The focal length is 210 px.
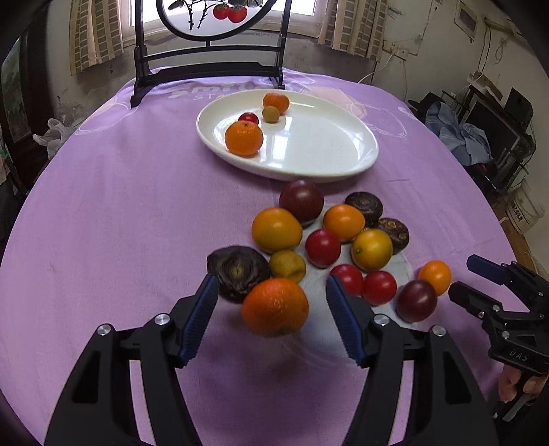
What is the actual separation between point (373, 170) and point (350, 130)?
0.084 meters

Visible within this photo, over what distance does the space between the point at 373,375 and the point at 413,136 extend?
1.647 feet

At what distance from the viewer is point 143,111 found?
0.310 metres

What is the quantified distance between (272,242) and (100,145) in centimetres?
32.5

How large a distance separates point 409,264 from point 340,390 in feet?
0.479

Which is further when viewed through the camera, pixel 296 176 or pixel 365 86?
pixel 365 86

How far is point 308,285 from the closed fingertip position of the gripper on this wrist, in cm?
4.9

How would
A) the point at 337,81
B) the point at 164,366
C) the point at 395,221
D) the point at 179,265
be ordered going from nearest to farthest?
the point at 164,366
the point at 179,265
the point at 395,221
the point at 337,81

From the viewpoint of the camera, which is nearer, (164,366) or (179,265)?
(164,366)

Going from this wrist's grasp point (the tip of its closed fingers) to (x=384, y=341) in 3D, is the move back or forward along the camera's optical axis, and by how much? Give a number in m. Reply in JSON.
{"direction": "back", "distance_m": 0.072}

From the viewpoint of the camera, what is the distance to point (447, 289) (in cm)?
14.7

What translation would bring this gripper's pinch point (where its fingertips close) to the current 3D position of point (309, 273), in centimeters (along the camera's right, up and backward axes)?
(3.2, -0.5, -4.2)

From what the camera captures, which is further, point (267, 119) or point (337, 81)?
point (337, 81)

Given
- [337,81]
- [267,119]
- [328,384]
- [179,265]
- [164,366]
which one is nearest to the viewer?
[164,366]

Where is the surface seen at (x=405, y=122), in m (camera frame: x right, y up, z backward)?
(0.338, 0.261, -0.407)

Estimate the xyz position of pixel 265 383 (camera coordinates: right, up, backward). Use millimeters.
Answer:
(-4, -110, -117)

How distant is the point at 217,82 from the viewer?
41.7cm

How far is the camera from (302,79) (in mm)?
471

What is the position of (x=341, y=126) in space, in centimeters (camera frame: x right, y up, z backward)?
(11.8, 16.9, -31.5)

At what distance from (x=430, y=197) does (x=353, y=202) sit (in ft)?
0.568

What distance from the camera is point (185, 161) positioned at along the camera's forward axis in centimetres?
23.6

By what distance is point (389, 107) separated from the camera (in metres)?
0.446

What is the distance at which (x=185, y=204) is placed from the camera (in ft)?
0.654

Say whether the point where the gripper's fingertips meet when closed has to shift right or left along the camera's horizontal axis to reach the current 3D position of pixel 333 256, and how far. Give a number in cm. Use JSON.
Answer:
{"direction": "right", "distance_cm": 5.0}

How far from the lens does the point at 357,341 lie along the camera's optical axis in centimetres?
6.5

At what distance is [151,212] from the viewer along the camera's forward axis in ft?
0.618

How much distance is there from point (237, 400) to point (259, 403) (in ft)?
0.050
